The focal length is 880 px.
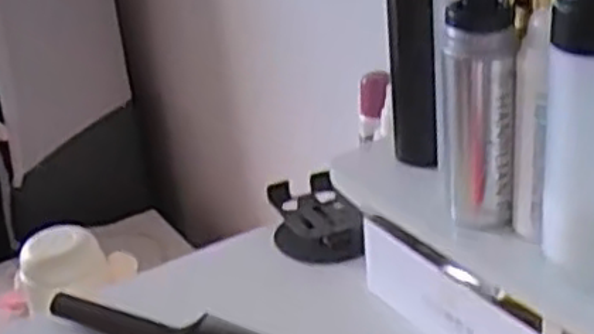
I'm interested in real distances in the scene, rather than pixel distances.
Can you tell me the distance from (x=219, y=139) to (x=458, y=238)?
64.0 centimetres

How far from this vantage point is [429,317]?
562 mm

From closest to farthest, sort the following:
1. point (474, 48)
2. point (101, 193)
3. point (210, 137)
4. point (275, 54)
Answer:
point (474, 48), point (275, 54), point (210, 137), point (101, 193)

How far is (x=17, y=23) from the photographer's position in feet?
3.735

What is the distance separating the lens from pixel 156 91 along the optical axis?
3.896 ft

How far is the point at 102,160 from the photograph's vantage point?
126.0 centimetres

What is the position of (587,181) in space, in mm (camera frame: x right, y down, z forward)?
(130, 7, 399)

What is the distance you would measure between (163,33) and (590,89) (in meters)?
0.791

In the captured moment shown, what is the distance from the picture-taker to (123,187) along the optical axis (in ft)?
4.198

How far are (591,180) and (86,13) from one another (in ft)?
3.068

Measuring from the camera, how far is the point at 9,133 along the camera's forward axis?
116.2 centimetres

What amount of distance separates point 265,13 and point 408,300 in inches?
19.19

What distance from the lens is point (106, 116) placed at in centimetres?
124.9

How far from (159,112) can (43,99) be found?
0.158 metres

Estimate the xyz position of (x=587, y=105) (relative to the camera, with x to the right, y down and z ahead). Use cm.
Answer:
(12.6, -2.7, 38.5)

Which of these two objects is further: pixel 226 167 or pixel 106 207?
pixel 106 207

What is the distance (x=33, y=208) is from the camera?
1.215m

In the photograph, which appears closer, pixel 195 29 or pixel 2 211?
pixel 195 29

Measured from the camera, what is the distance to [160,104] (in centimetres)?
119.1

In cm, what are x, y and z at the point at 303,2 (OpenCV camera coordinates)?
(0.7, -17.7, 94.6)

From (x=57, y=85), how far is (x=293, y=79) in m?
0.387

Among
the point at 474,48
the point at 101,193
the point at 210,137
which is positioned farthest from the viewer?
the point at 101,193

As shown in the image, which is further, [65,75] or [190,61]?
[65,75]
